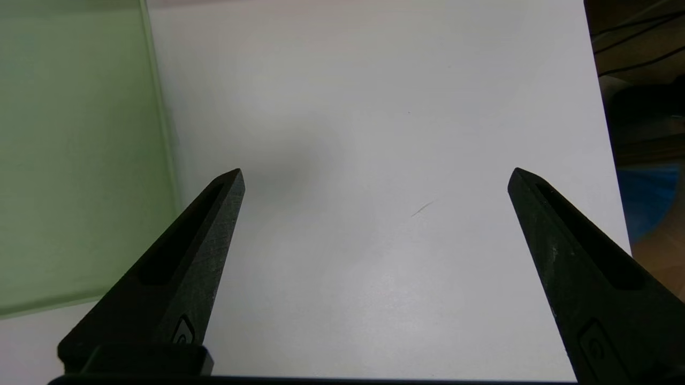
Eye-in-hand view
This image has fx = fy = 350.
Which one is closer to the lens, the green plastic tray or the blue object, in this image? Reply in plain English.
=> The nearer one is the green plastic tray.
